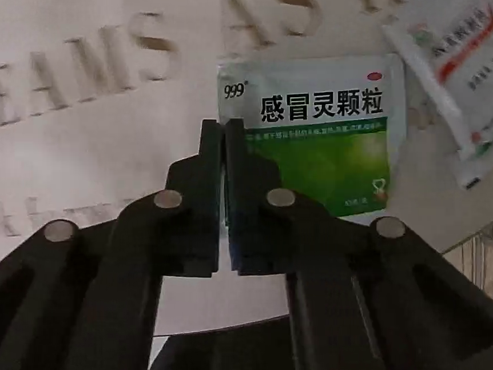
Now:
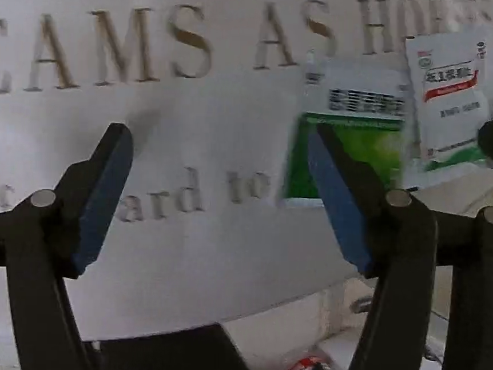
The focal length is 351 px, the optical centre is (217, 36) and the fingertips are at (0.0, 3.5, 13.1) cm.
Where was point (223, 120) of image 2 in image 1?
[201, 116]
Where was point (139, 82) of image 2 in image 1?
[117, 92]
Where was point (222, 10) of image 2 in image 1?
[182, 8]
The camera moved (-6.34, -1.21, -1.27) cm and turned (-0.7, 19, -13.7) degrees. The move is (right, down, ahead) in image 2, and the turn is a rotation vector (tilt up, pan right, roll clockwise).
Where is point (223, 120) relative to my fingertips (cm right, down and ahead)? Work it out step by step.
In image 1: (201, 116)
Lens distortion: small
Without the rotation = (201, 116) rotated by (0.7, -19, 13.7) degrees = (59, 97)
Disparity in x = 59 − 223 = -164 px
Pixels from centre = 59 − 217 = -158 px
Depth = (focal length × move right − pixels from centre × move ahead) ÷ disparity = (351 × (-6.34) − (-158) × (-1.27)) ÷ (-164) = (-2225.34 − 200.66) ÷ (-164) = -2426 ÷ (-164) = 14.8 cm
Right of the camera = (x − centre x) × depth ÷ focal length = (223 − 217) × 14.8 ÷ 351 = 0.3 cm
Down from the camera = (y − centre y) × depth ÷ focal length = (120 − 36) × 14.8 ÷ 351 = 3.5 cm
Offset = (right, down, depth) − fingertips = (0.3, 3.5, 14.8) − (0.0, 3.5, 13.1) = (0.3, 0.0, 1.7) cm
Between the fingers? no
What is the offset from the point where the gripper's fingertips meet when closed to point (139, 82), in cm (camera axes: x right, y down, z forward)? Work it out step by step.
In image 1: (117, 92)
Lens distortion: small
Without the rotation = (117, 92) rotated by (0.7, -19, 13.7) degrees = (-39, 52)
Disparity in x = -39 − 139 = -178 px
Pixels from centre = -39 − 217 = -256 px
Depth = (focal length × move right − pixels from centre × move ahead) ÷ disparity = (351 × (-6.34) − (-256) × (-1.27)) ÷ (-178) = (-2225.34 − 325.12) ÷ (-178) = -2550.46 ÷ (-178) = 14.3 cm
Right of the camera = (x − centre x) × depth ÷ focal length = (139 − 217) × 14.3 ÷ 351 = -3.2 cm
Down from the camera = (y − centre y) × depth ÷ focal length = (82 − 36) × 14.3 ÷ 351 = 1.9 cm
Offset = (right, down, depth) − fingertips = (-3.2, 1.9, 14.3) − (0.0, 3.5, 13.1) = (-3.2, -1.6, 1.2) cm
Between the fingers? no
